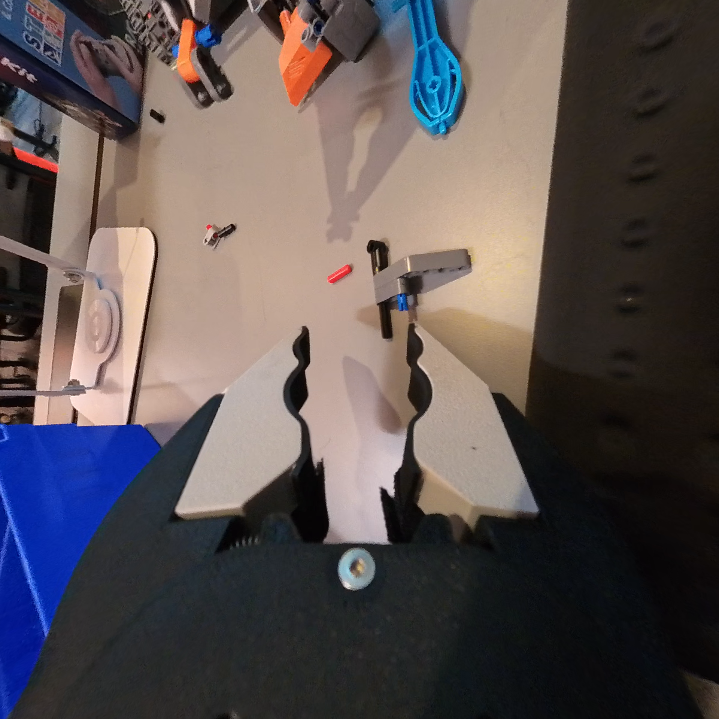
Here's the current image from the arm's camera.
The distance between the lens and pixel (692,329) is 92 millimetres.
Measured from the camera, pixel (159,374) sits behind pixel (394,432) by 127 millimetres.
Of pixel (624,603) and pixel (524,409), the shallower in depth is pixel (624,603).
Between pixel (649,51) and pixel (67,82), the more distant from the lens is pixel (67,82).
